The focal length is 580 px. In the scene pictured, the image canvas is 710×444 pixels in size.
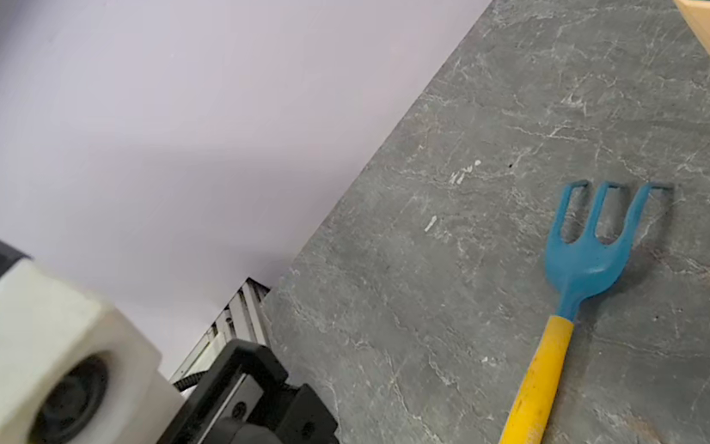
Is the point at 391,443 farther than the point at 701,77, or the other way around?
the point at 391,443

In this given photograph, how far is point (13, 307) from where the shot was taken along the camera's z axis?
102 mm

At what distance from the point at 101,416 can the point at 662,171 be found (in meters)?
0.39

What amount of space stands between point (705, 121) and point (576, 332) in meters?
0.16

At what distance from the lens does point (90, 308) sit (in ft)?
0.34

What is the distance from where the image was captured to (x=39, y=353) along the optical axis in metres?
0.10

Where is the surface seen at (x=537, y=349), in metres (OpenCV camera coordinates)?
(0.124, 0.081, 0.375)

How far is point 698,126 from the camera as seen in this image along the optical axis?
15.34 inches

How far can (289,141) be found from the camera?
0.70 meters

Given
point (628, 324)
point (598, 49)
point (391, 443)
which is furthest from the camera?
point (598, 49)

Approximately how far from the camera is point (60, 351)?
97 mm

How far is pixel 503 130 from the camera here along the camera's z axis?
0.54 meters

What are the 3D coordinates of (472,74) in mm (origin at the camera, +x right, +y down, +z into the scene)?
(127, -143, 620)

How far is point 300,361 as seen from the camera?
60.5 centimetres

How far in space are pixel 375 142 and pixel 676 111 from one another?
378mm

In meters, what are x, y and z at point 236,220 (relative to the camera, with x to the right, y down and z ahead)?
(-0.141, 0.001, 0.722)

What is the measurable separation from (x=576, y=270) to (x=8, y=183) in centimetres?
57.1

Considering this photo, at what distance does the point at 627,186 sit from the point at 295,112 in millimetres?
391

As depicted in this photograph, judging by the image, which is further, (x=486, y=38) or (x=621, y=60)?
(x=486, y=38)

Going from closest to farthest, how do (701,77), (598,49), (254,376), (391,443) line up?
(254,376)
(701,77)
(391,443)
(598,49)

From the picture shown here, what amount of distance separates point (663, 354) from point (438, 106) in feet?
1.23

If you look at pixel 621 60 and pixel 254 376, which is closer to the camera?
pixel 254 376

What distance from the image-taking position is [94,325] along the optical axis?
0.10m
